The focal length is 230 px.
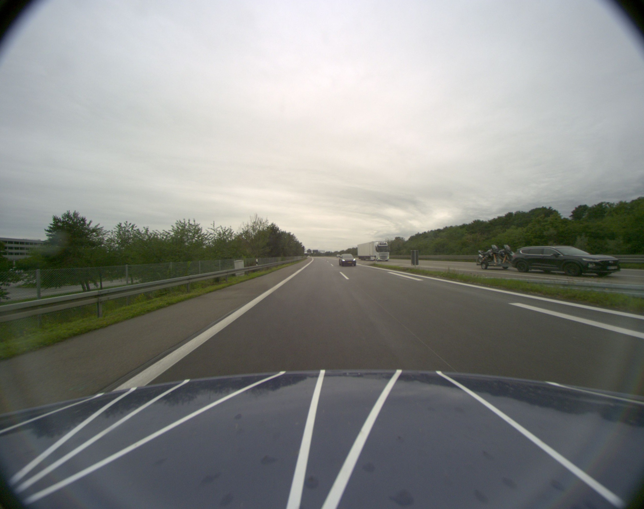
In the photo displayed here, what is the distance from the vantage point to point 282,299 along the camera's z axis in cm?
875

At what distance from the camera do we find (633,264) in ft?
50.6

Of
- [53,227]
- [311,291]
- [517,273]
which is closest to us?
[311,291]

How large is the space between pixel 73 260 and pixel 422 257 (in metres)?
52.2

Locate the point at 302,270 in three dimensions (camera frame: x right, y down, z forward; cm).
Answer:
(-229, 145, 2466)

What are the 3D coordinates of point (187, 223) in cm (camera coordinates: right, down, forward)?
(-1379, -336, 2292)

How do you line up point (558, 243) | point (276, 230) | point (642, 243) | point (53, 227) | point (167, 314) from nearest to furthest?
point (167, 314) → point (642, 243) → point (558, 243) → point (53, 227) → point (276, 230)

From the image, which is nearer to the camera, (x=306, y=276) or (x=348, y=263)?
(x=306, y=276)

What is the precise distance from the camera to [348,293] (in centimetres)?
949

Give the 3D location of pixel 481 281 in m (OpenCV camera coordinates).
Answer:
(7.35, 1.13, 10.52)

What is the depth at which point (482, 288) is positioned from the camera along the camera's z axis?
959 centimetres

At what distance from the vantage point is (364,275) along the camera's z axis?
56.7 ft

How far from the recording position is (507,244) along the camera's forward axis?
2868cm

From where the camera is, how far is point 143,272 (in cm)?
2108

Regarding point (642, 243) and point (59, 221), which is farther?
point (59, 221)

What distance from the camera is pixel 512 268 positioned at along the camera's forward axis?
50.8 ft

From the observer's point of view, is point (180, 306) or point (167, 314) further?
point (180, 306)

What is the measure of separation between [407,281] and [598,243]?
799 inches

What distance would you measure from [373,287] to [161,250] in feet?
67.1

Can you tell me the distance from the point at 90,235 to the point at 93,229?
931mm

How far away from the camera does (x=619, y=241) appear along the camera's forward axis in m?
18.7

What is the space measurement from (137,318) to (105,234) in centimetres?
4209

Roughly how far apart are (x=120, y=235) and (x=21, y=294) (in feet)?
131
